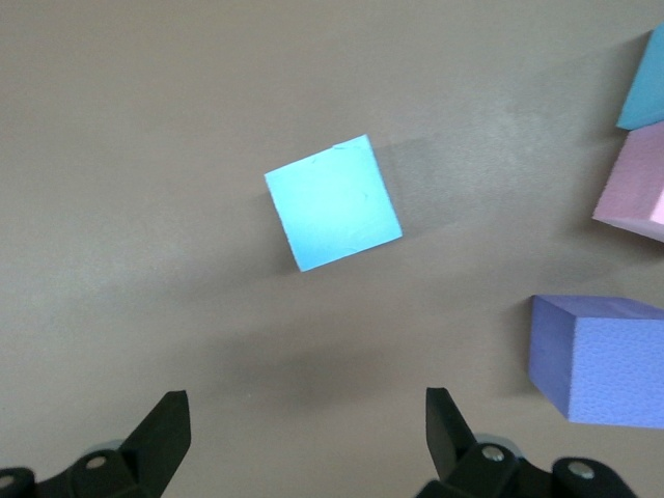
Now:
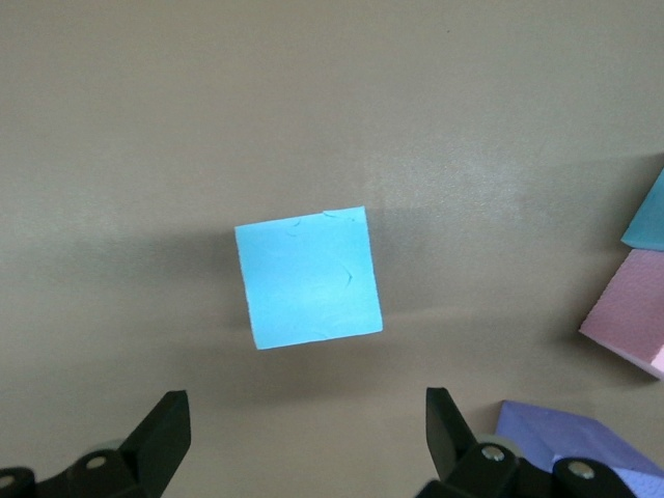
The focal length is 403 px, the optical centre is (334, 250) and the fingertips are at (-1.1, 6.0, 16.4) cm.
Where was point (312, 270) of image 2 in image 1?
[333, 197]
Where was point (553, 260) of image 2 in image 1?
[555, 158]
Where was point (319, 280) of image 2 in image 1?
[340, 204]
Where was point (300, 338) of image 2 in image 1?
[334, 255]
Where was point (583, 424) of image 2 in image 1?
[611, 300]
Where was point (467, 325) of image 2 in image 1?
[485, 231]
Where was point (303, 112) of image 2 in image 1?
[305, 76]
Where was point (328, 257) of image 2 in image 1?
[344, 183]
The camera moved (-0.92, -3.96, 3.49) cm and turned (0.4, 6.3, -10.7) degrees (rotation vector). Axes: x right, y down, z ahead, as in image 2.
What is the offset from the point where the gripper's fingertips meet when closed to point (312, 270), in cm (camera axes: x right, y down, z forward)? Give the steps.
Match in image 1: (333, 197)
Lens distortion: small
Without the rotation = (333, 197) rotated by (-0.4, -6.3, 10.7) degrees = (298, 196)
Disparity in y = 196 - 270 = -74 px
Pixels from centre = 196 - 250 = -54 px
Depth = (focal length × move down - pixels from centre × move ahead) / disparity = (403 × (-3.96) - (-54) × 3.49) / (-74) = (-1595.88 - (-188.46)) / (-74) = -1407.42 / (-74) = 19.0 cm
Right of the camera = (x - centre x) × depth / focal length = (312 - 334) × 19.0 / 403 = -1.0 cm
Down from the camera = (y - centre y) × depth / focal length = (270 - 250) × 19.0 / 403 = 0.9 cm
From the fingertips = (right, down, depth) - fingertips = (-1.0, 0.9, 19.0) - (-1.1, 6.0, 16.4) = (0.1, -5.1, 2.6) cm
Would closing now pinch that exact spot? no
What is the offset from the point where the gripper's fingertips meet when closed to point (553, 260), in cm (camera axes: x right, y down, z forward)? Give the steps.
Match in image 1: (555, 158)
Lens distortion: small
Without the rotation = (555, 158) rotated by (-0.4, -6.3, 10.7) degrees = (512, 202)
Disparity in y = 202 - 260 = -58 px
Pixels from centre = 202 - 250 = -48 px
Depth = (focal length × move down - pixels from centre × move ahead) / disparity = (403 × (-3.96) - (-48) × 3.49) / (-58) = (-1595.88 - (-167.52)) / (-58) = -1428.36 / (-58) = 24.6 cm
Right of the camera ≈ 13.5 cm
Down from the camera ≈ 0.6 cm
From the fingertips = (right, down, depth) - fingertips = (13.5, 0.6, 24.6) - (-1.1, 6.0, 16.4) = (14.6, -5.4, 8.2) cm
Would closing now pinch that exact spot? no
